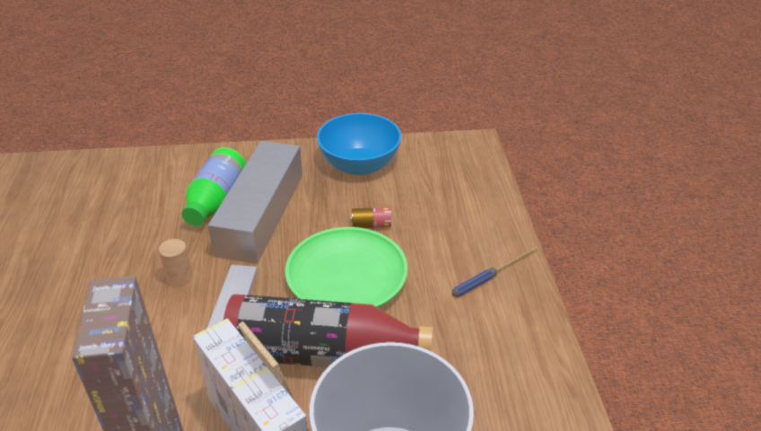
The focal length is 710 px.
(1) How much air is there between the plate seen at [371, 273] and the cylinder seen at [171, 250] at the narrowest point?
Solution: 4 in
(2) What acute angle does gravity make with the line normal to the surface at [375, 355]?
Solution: 89 degrees
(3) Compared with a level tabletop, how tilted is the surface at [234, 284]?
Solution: 0 degrees
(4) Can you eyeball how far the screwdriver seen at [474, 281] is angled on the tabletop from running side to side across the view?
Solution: 36 degrees
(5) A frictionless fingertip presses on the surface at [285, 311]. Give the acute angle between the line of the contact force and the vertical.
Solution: 5 degrees
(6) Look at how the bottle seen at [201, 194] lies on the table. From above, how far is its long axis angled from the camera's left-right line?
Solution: 77 degrees
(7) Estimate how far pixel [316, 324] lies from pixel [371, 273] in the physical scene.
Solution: 6 in
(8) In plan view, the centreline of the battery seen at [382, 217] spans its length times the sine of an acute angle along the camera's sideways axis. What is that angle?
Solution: 86 degrees
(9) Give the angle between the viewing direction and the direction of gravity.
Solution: 50 degrees
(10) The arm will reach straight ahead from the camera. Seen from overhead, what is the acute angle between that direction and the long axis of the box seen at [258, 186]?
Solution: 12 degrees
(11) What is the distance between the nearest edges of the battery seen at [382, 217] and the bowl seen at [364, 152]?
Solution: 3 in
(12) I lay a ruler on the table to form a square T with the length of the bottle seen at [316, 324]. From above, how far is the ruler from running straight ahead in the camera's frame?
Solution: 6 degrees
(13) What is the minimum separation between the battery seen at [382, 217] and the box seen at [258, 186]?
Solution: 4 in
